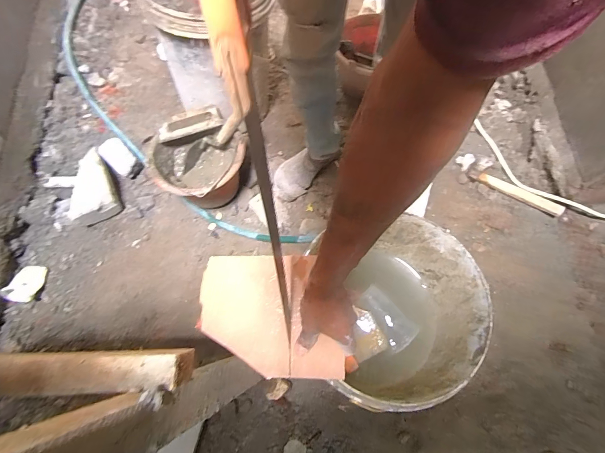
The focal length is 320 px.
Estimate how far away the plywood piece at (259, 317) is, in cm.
48.3
